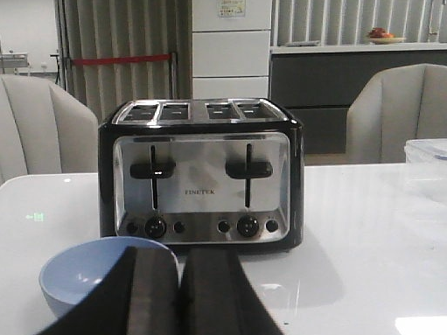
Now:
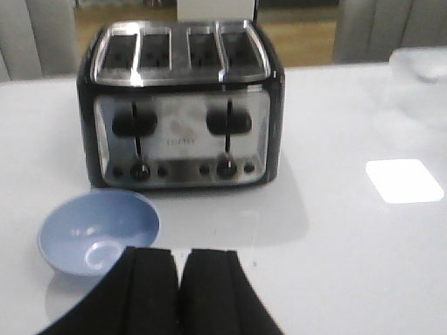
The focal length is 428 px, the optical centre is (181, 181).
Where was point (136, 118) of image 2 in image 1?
[155, 163]
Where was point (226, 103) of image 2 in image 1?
[245, 148]
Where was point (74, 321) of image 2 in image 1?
on the gripper
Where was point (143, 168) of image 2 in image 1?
[160, 221]
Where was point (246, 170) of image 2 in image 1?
[268, 229]
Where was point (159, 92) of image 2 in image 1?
[178, 133]
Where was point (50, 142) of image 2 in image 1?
[63, 213]
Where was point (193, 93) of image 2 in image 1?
[213, 136]
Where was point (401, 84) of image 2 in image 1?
[421, 170]
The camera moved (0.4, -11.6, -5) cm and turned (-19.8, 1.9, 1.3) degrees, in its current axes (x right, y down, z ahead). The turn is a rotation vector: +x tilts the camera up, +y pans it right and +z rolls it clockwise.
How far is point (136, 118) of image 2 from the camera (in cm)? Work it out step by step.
Same point in image 1: (155, 163)
Lens distortion: small
Corrected for the turn = (155, 163) rotated by (19.8, -1.9, -1.3) degrees = (136, 7)
Shift in y = 7 − 118 = -111 px
Pixels from centre = 7 − 181 = -174 px
Depth = (focal length × move down − pixels from centre × move ahead) / shift = (428 × (-11.6) − (-174) × (-5)) / (-111) = (-4964.8 − 870) / (-111) = -5834.8 / (-111) = 52.6 cm
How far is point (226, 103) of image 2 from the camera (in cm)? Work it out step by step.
Same point in image 1: (245, 148)
Lens distortion: small
Corrected for the turn = (245, 148) rotated by (19.8, -1.9, -1.3) degrees = (233, -12)
Shift in y = -12 − 103 = -115 px
Pixels from centre = -12 − 181 = -193 px
Depth = (focal length × move down − pixels from centre × move ahead) / shift = (428 × (-11.6) − (-193) × (-5)) / (-115) = (-4964.8 − 965) / (-115) = -5929.8 / (-115) = 51.6 cm
